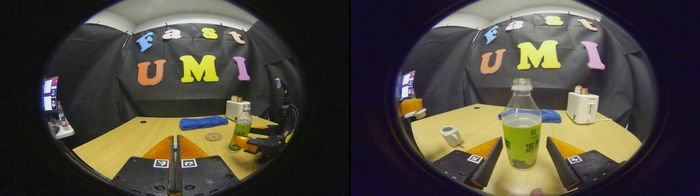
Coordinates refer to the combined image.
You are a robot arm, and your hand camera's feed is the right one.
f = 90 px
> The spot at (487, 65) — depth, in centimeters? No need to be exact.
approx. 81 centimeters
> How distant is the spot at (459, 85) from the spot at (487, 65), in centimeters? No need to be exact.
approx. 50 centimeters
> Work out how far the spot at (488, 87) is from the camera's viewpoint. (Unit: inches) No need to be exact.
approx. 32 inches
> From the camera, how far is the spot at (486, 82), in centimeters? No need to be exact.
approx. 81 centimeters
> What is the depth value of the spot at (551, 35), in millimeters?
approx. 575 millimeters
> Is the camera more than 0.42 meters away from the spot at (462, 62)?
yes
